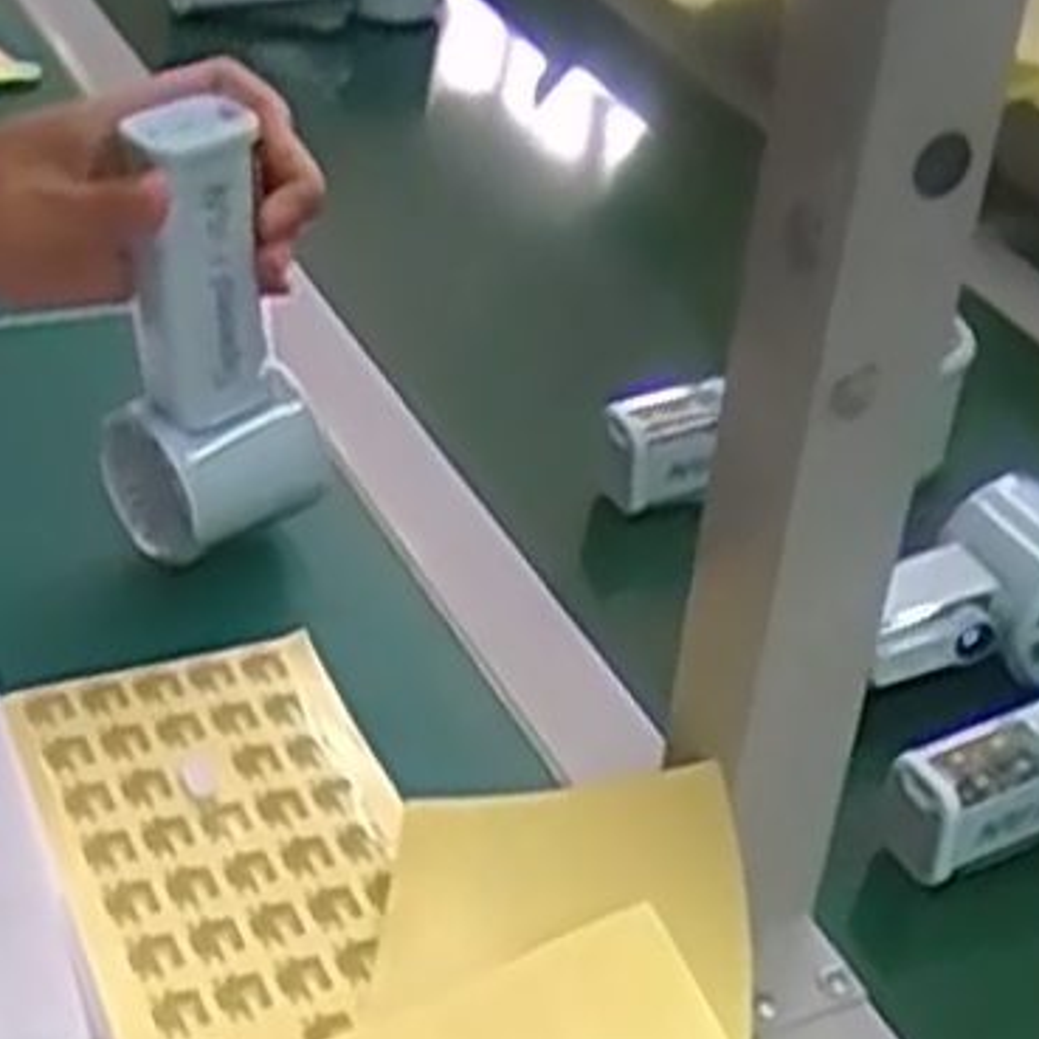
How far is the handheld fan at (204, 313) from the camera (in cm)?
64.9
